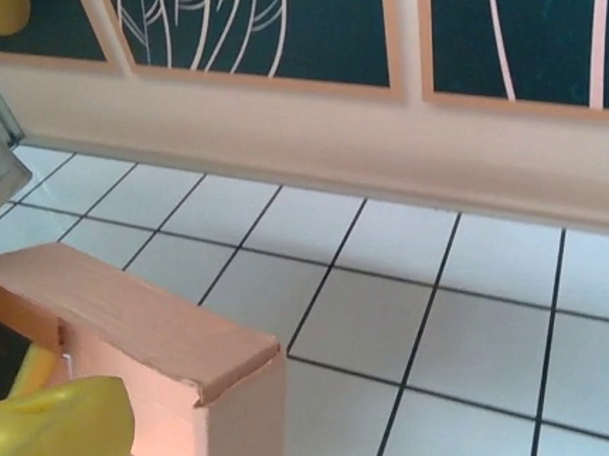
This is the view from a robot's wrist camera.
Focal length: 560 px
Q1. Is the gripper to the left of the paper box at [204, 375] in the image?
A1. no

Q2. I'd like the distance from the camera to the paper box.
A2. The paper box sits about 177 mm away.

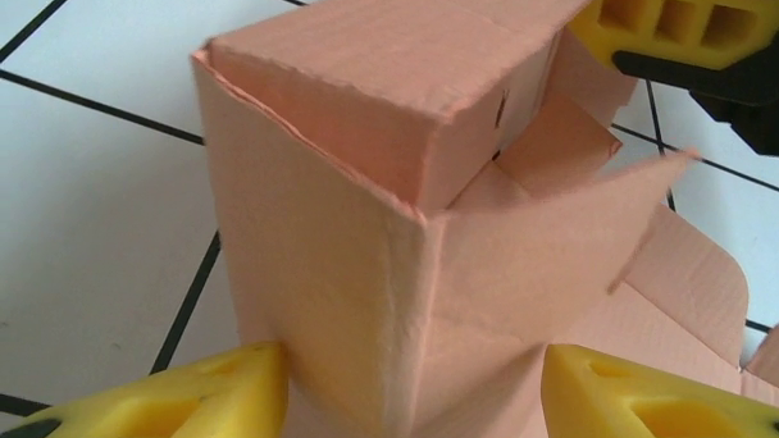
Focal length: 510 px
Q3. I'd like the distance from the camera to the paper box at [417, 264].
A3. The paper box sits about 57 mm away.

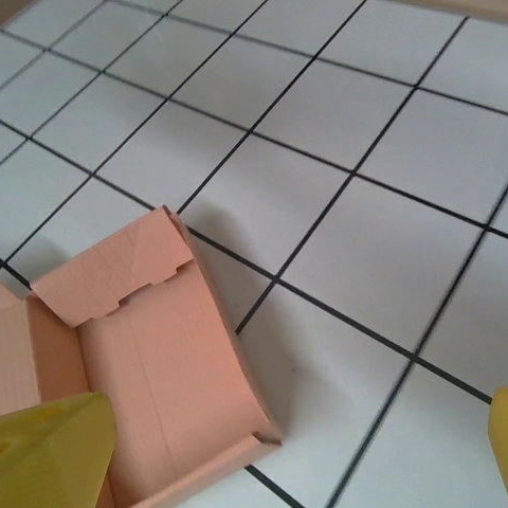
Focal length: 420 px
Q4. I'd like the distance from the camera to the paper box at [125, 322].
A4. The paper box at [125, 322] sits about 282 mm away.

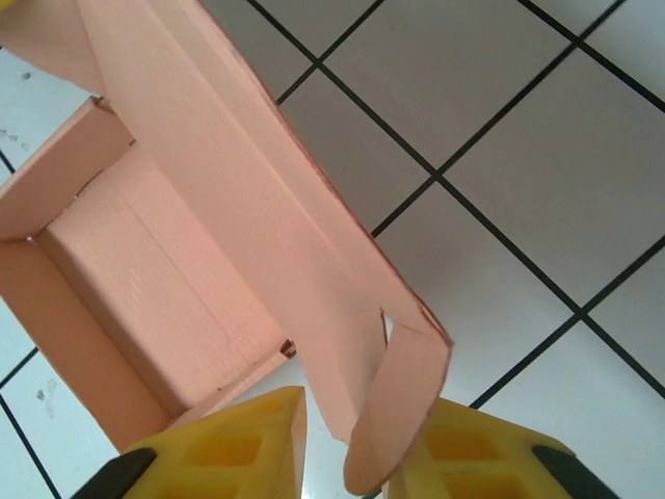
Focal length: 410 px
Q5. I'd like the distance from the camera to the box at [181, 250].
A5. The box sits about 231 mm away.

